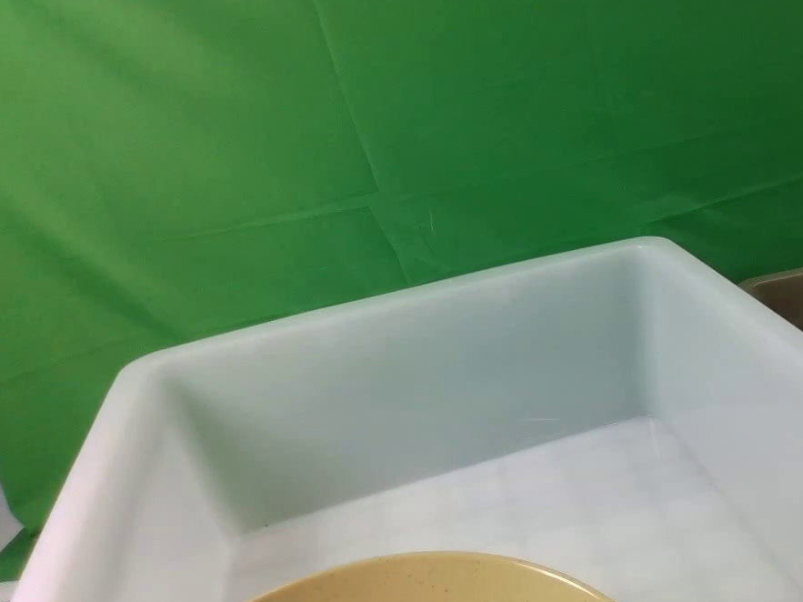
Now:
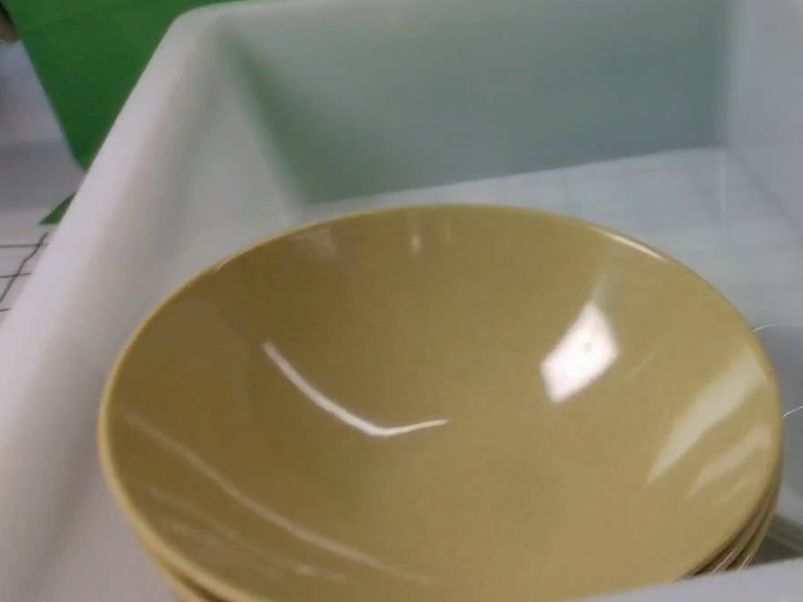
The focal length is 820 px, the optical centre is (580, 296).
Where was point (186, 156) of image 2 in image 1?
[124, 539]
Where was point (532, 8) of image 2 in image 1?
[458, 321]
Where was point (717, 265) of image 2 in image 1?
[656, 552]
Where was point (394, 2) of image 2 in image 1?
[328, 333]
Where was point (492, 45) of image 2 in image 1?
[423, 357]
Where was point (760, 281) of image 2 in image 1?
[700, 566]
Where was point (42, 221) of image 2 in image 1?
out of view
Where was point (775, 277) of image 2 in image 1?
[713, 561]
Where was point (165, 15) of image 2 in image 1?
[111, 366]
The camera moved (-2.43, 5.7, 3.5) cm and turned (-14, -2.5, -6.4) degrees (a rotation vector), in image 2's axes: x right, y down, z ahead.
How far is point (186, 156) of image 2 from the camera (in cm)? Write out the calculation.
Same point in image 1: (124, 539)
Lens distortion: small
Corrected for the turn = (124, 539) rotated by (14, 2.5, 6.4) degrees = (172, 282)
Parallax in y = 282 − 156 = 126 px
Pixels from centre = 282 − 296 = -14 px
Depth = (focal length × move down − pixels from centre × move ahead) / parallax = (820 × 5.7 − (-14) × 3.5) / 126 = (4674 − (-49)) / 126 = 4723 / 126 = 37.5 cm
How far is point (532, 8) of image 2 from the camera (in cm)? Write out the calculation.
Same point in image 1: (458, 321)
Lens distortion: small
Corrected for the turn = (458, 321) rotated by (14, 2.5, 6.4) degrees = (501, 107)
Parallax in y = 107 − 8 = 99 px
Pixels from centre = 107 − 296 = -189 px
Depth = (focal length × move down − pixels from centre × move ahead) / parallax = (820 × 5.7 − (-189) × 3.5) / 99 = (4674 − (-661.5)) / 99 = 5335.5 / 99 = 53.9 cm
